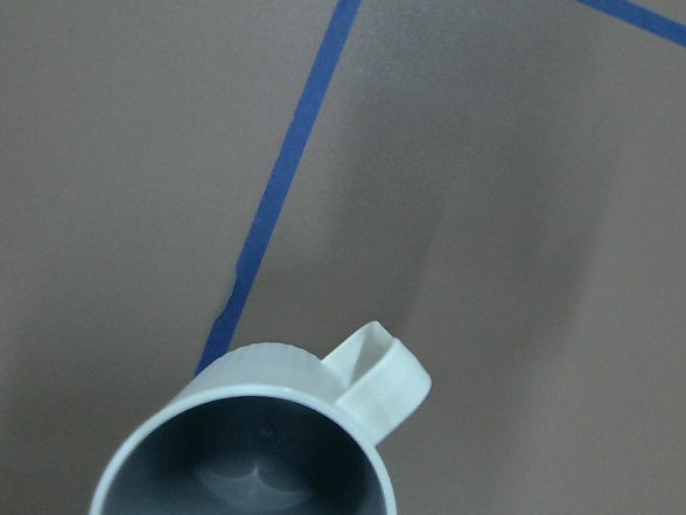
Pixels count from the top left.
Find the distance between pixel x=29, y=435 and the camera. A rough figure will do. Say it as you would aloud. twenty-three centimetres
In this photo, does pixel x=569, y=5 lie less than 48 centimetres from the point the shot was taken from? yes
Quick one: depth of pixel x=266, y=20? A rough figure will do. Say it as you would aloud. twenty-five centimetres
